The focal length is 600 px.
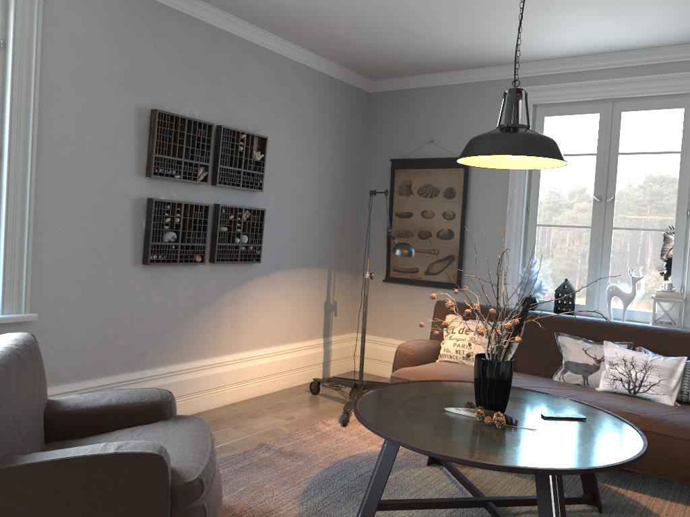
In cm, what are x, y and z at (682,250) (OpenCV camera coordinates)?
(239, -3, 422)

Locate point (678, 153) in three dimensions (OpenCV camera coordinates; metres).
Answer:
(2.37, -0.72, 4.24)

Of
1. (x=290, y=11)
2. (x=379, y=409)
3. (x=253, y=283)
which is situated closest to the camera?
(x=379, y=409)

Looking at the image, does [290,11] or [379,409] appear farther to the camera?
[290,11]

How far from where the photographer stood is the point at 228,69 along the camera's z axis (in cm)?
420

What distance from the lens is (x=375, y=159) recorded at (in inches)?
222

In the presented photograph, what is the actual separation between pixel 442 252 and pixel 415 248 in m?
0.26

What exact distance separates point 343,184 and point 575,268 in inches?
83.0

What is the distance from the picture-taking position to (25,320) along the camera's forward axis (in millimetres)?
3080

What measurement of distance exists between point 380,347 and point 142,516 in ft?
12.3

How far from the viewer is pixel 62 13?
10.5 feet

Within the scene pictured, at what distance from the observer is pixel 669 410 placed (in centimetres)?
323

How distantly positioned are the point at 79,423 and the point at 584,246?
3.71 m

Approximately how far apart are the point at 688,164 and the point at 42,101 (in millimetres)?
4147

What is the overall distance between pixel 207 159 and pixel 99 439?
2132 mm

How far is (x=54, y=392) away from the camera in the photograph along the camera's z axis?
328 cm

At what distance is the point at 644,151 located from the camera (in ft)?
14.3

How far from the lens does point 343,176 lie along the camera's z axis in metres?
5.43

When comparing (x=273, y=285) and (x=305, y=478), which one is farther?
(x=273, y=285)

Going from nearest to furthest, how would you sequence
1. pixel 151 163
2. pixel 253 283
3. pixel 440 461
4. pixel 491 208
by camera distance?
pixel 440 461 → pixel 151 163 → pixel 253 283 → pixel 491 208

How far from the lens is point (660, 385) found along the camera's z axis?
3.41 meters

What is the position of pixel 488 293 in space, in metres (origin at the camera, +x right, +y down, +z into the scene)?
(1.20, 0.33, 4.99)

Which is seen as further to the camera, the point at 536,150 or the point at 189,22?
the point at 189,22
